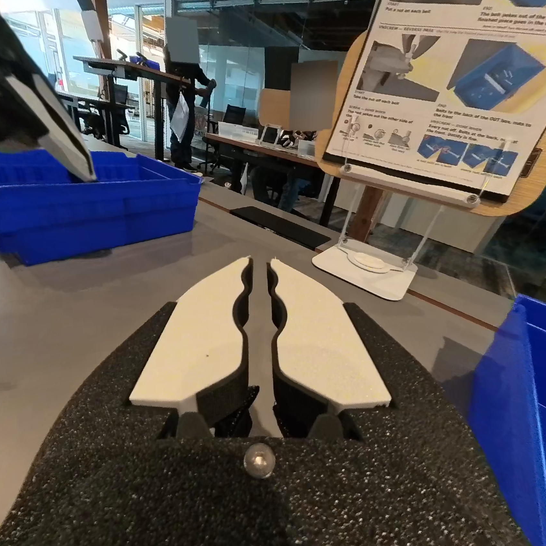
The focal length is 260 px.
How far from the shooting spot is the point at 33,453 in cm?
15.8

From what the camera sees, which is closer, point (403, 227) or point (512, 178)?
point (512, 178)

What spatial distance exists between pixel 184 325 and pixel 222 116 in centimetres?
562.4

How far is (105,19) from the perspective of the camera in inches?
151.24

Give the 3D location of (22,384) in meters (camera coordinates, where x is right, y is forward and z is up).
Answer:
(-0.199, 0.193, -0.089)

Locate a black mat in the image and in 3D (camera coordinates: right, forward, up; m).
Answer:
(280, 228), at (0.016, 0.627, 0.105)

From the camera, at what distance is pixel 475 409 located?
0.25 metres

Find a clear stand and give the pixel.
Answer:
(409, 187)

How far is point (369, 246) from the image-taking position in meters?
0.63

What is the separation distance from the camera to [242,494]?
43 mm

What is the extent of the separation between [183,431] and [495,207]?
51.6 cm

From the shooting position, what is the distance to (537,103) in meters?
0.38

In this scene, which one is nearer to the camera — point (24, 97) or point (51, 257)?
point (24, 97)

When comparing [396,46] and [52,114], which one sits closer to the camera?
[52,114]

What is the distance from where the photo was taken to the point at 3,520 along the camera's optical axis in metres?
0.13

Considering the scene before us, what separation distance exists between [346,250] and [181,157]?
377.6cm

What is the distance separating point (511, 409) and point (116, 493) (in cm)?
22.7

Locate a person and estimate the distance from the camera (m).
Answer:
(190, 127), 3.257 m

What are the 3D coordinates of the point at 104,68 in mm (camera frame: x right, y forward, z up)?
(-1837, 2807, 2214)

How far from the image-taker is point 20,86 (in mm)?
214
